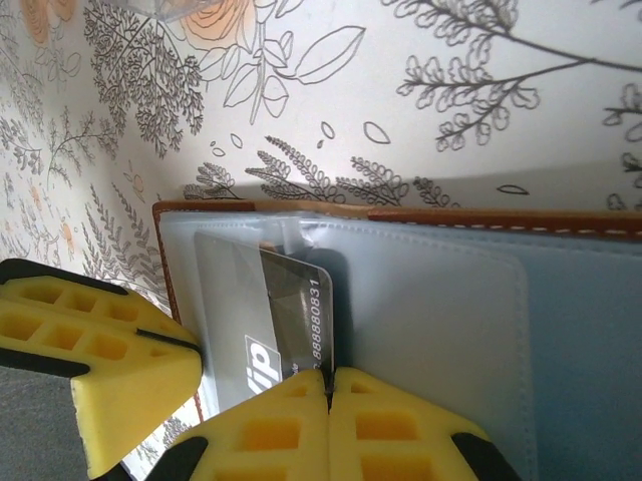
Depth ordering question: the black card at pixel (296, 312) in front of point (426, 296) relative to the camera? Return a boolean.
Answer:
False
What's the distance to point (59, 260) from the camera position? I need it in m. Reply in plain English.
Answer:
From where the picture was taken, point (59, 260) is about 0.282 meters away.
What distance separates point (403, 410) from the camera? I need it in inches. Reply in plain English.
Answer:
The camera is separated from point (403, 410) by 2.8 inches.
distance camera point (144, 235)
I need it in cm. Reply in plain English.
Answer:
In this image, the depth of point (144, 235) is roughly 17.1 centimeters.
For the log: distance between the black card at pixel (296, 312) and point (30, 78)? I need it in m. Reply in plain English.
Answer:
A string stretched from the black card at pixel (296, 312) to point (30, 78) would measure 0.232 meters.
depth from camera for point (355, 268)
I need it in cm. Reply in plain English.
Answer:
Point (355, 268) appears at a camera distance of 8.3 centimeters.
